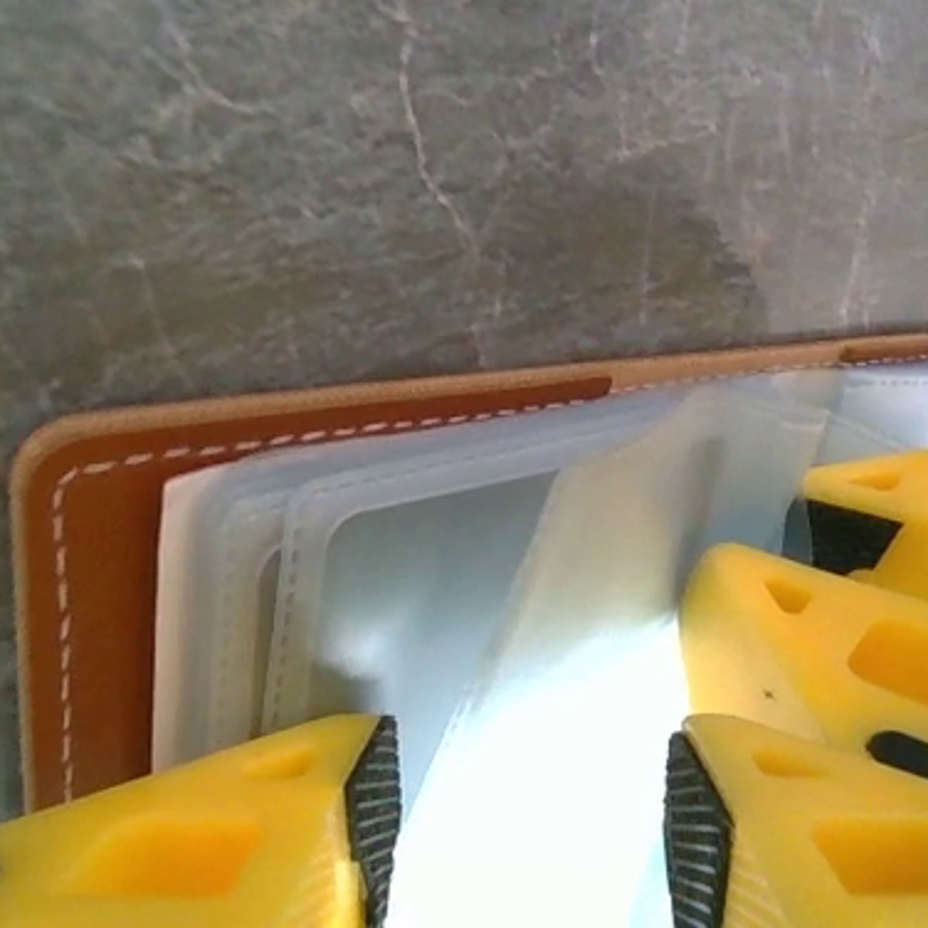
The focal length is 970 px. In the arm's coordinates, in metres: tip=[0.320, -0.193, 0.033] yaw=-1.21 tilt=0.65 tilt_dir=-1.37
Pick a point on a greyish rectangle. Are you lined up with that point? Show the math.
Greyish rectangle: pixel (420, 605)
Spot straight below the gripper: (440, 656)
Gap right in the picture ≈ -0.001 m
Gap up in the picture ≈ 0.008 m
Picture right, in the arm's axes = (cos(yaw), sin(yaw)) = (cos(-1.21), sin(-1.21)) = (0.353, -0.936)
Picture up, in the arm's axes = (-sin(yaw), cos(yaw)) = (0.936, 0.353)
Move = gap right × picture right + gap up × picture up = -0.001 × (0.353, -0.936) + 0.008 × (0.936, 0.353) = (0.007, 0.004) m
Goal = tip + move = (0.320, -0.193) + (0.007, 0.004) = (0.327, -0.189) m
Distance to move = √(0.007² + 0.004²) = 0.008 m
Lined up (within 0.02 m)? 0.008 < 0.02, so yes
